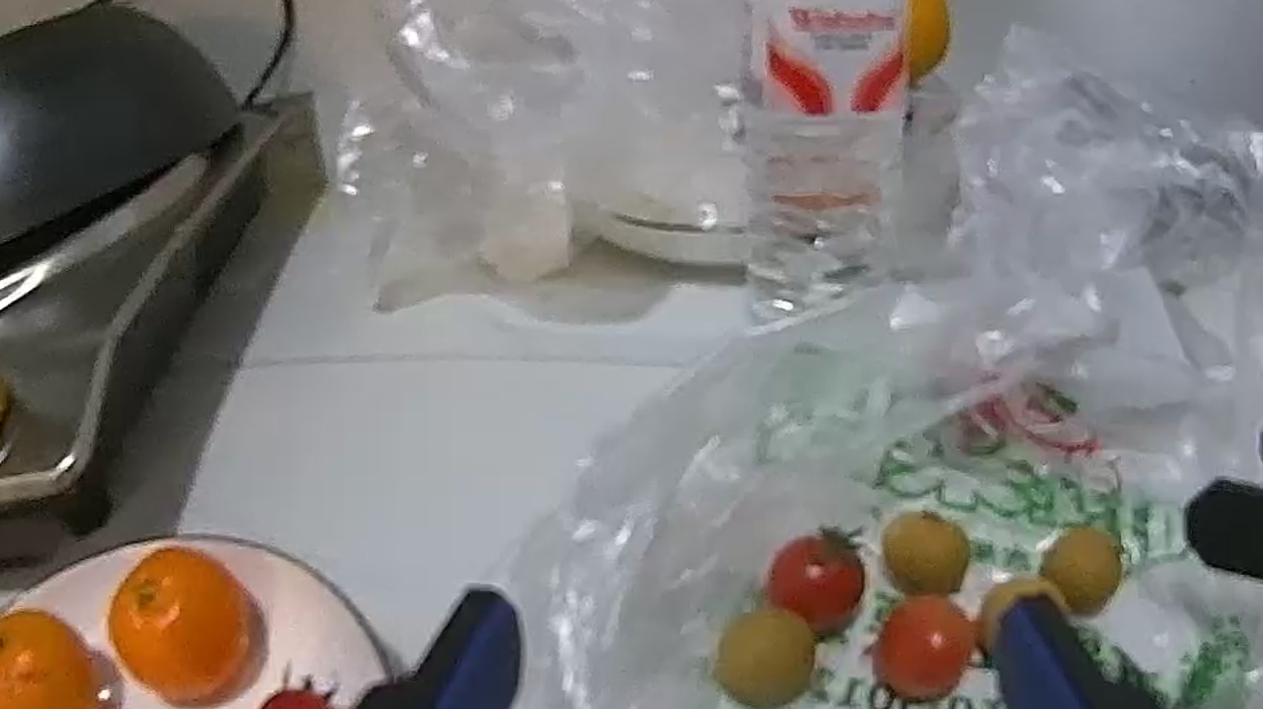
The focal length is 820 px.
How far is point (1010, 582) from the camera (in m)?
0.224
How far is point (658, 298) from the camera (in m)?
0.399
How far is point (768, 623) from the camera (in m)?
0.206
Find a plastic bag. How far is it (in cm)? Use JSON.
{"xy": [561, 67], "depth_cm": 29.2}
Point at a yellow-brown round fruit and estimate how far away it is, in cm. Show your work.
Pixel: (927, 551)
Opposite edges: (882, 552), (968, 552)
Span in the image = 968 - 882 = 86 px
Actual span ≈ 2.6 cm
Depth = focal length · actual span / span in the image = 820 · 2.6 / 86 = 24.8 cm
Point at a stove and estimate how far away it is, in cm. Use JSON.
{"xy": [77, 322], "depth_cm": 22.9}
